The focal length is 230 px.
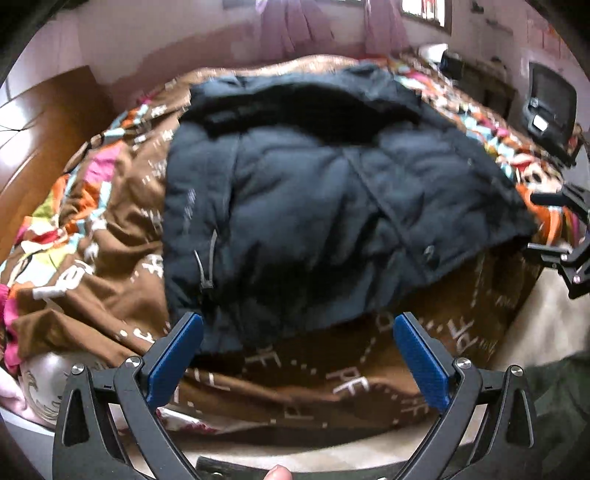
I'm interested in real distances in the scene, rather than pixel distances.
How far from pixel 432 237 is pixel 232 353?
168 mm

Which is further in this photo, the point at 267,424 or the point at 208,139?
the point at 208,139

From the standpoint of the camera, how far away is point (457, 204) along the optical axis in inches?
6.01

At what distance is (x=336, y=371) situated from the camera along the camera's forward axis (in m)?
0.138

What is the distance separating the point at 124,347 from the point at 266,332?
0.360ft

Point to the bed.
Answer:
(92, 229)

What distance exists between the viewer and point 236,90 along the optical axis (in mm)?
273

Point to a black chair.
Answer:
(549, 107)

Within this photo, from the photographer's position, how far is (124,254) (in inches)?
8.00

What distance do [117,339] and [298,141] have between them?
23.6cm

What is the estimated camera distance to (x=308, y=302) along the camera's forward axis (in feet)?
0.439

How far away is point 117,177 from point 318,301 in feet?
1.749

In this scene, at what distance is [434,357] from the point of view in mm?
70

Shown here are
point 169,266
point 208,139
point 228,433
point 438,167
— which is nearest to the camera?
point 228,433

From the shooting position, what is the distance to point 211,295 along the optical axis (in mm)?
141

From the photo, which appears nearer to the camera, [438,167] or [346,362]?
[346,362]

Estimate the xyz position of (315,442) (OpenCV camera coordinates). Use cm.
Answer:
(1.5, 14.5, 12.3)

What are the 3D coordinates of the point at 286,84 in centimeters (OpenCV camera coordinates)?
(-1.3, -23.1, 25.6)

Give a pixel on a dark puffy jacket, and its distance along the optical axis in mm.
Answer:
(313, 207), 150 mm

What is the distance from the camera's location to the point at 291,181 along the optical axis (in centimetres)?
16.5
